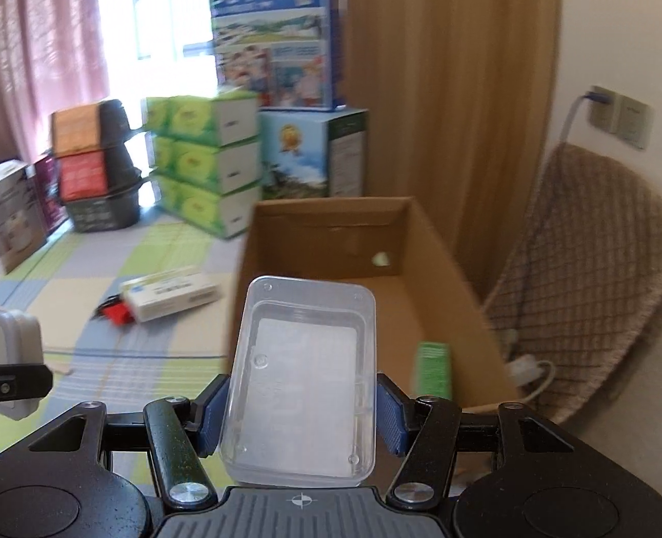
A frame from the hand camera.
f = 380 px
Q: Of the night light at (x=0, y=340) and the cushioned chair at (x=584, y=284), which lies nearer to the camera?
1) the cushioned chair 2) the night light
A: 2)
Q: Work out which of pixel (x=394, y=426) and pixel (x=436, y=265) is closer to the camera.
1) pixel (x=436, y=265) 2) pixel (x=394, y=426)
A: 2)
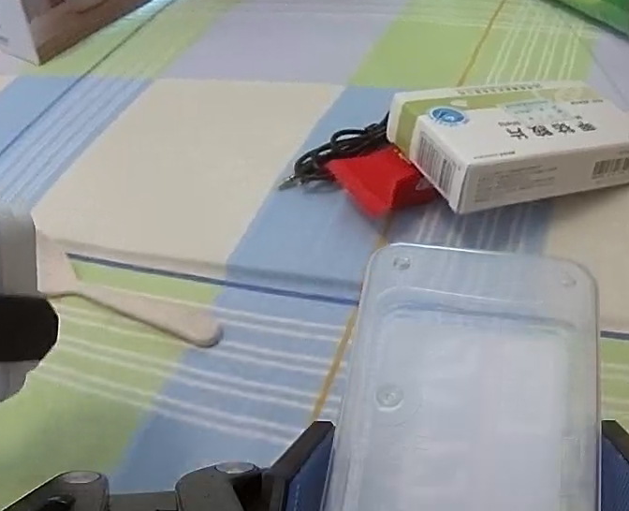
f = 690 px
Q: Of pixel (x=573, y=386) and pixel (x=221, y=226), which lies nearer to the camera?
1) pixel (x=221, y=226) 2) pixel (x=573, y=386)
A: 2)
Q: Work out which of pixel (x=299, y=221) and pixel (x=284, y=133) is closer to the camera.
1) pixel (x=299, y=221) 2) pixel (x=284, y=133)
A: 1)
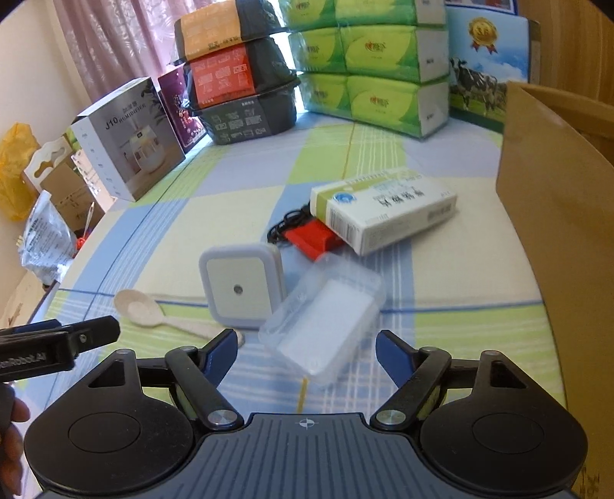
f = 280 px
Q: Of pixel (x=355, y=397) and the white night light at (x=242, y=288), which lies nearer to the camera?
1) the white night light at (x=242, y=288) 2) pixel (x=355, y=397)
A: 2)
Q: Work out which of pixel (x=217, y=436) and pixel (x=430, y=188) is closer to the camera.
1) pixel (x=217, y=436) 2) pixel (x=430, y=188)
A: 1)
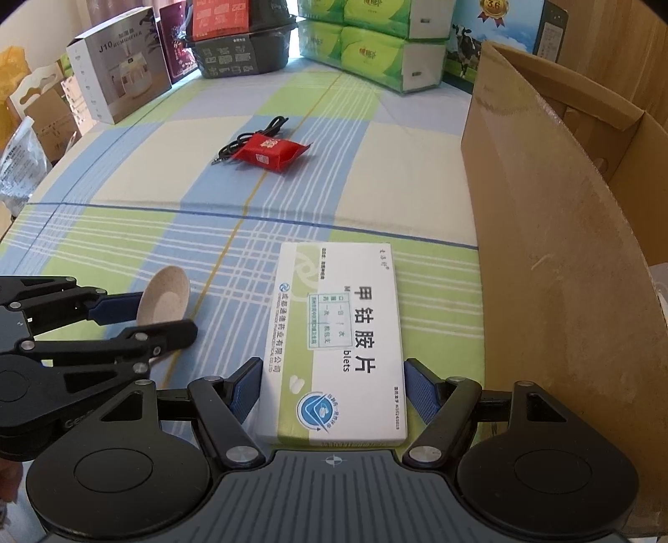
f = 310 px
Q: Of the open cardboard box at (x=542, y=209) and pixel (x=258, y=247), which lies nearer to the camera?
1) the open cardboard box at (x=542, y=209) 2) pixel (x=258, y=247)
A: 1)
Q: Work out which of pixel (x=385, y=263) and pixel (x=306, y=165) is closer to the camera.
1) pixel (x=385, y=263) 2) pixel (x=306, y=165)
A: 1)
